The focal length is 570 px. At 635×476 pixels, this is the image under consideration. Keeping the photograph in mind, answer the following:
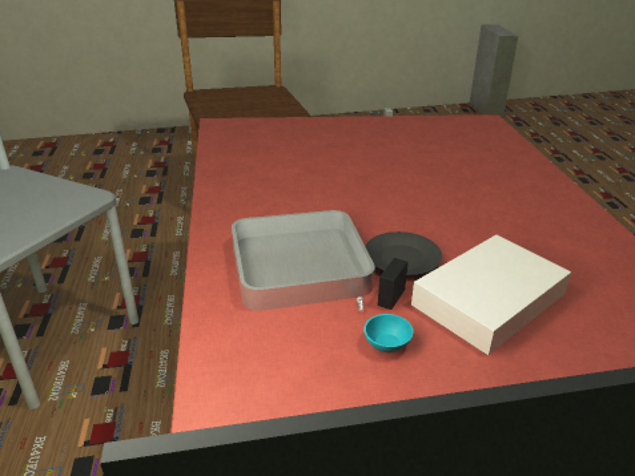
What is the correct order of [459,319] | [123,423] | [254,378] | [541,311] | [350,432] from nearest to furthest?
1. [350,432]
2. [254,378]
3. [459,319]
4. [541,311]
5. [123,423]

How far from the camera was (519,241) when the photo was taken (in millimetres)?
1212

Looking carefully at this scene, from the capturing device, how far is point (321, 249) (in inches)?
46.28

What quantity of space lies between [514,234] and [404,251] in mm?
275

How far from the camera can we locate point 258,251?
1166 mm

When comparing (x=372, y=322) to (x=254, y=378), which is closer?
(x=254, y=378)

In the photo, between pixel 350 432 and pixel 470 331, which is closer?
pixel 350 432

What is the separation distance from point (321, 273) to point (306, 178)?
415mm

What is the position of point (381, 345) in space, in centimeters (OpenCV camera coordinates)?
(10.1, 17.0, 89.2)

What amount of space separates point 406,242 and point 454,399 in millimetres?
676

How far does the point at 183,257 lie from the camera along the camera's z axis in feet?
7.382

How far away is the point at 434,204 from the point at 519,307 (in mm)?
470

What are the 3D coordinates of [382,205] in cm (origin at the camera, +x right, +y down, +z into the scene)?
(15.5, -7.8, 134.3)

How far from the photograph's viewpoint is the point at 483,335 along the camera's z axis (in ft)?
2.967

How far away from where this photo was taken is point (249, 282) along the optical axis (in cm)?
107.9

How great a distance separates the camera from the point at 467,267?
3.386ft

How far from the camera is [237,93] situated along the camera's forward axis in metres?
2.484

